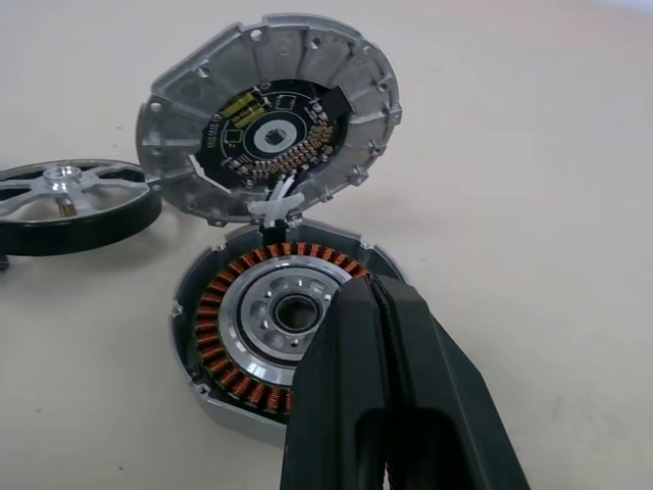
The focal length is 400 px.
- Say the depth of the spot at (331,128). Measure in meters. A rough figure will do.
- 0.15 m
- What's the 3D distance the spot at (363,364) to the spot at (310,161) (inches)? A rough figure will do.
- 4 in
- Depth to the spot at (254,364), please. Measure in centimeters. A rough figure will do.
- 14 cm
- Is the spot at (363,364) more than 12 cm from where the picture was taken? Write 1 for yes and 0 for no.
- 0
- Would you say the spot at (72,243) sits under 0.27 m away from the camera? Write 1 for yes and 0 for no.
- 1
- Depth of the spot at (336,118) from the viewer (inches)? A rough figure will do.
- 6 in
